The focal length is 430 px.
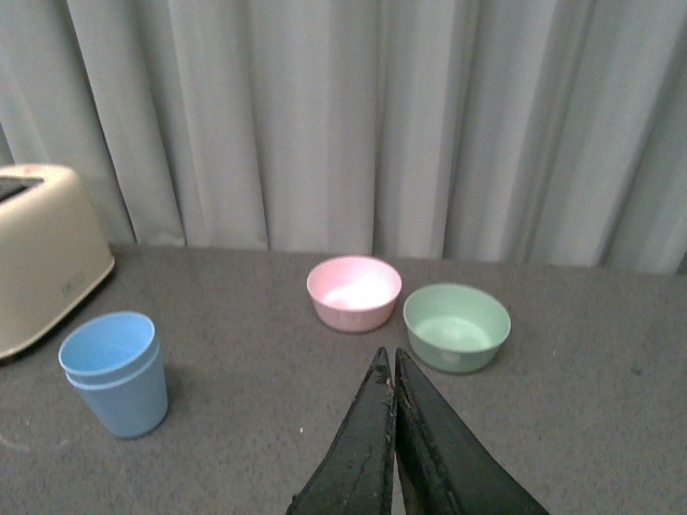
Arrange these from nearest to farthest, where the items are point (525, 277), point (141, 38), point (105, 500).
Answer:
point (105, 500) < point (141, 38) < point (525, 277)

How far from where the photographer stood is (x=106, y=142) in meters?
0.64

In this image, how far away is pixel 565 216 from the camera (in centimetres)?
66.5

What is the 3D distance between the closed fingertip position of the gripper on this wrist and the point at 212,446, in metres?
0.36

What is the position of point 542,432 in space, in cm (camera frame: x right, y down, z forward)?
(19.0, 16.4, 40.7)

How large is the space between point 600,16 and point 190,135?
55.4 centimetres

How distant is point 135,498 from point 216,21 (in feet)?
1.70

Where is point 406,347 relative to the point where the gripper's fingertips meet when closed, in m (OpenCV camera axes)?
(0.066, 0.078, 0.408)

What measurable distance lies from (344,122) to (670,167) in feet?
1.53

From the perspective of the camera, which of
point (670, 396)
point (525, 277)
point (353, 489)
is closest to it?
point (353, 489)

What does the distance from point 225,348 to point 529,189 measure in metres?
0.49

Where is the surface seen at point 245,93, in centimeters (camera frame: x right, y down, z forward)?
(-13.3, -22.8, 57.4)

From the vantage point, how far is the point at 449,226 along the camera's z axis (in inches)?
27.26

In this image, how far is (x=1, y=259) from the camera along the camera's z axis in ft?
1.50

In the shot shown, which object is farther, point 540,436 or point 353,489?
point 540,436

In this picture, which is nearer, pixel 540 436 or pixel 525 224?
pixel 540 436

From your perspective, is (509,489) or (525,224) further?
(525,224)

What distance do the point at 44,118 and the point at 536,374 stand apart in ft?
2.38

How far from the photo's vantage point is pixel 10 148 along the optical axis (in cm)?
63.6

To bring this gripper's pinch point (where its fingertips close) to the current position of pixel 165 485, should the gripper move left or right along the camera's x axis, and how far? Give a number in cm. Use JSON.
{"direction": "left", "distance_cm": 16.1}

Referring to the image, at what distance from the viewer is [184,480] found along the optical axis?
1.206ft

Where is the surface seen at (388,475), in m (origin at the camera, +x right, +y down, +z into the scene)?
(0.007, 0.032, 0.063)

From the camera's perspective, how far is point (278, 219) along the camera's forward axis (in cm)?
69.1

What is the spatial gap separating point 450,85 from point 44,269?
1.813ft

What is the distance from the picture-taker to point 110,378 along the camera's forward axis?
34.9 centimetres

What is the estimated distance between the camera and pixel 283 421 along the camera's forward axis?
1.376 ft

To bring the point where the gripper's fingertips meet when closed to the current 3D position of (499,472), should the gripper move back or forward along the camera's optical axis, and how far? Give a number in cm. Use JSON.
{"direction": "back", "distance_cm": 3.7}
